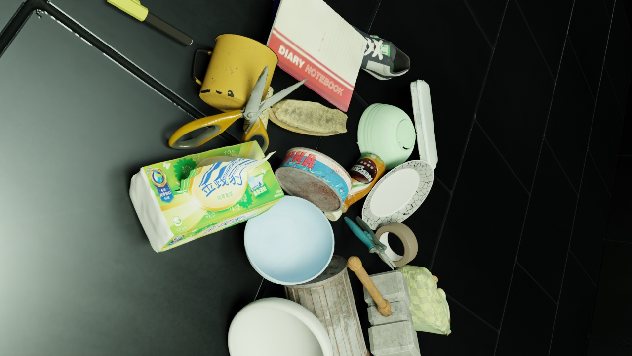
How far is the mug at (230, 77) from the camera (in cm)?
68.9
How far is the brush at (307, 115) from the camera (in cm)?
83.5
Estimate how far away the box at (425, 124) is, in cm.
105.7
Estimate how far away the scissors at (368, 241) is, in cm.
90.7
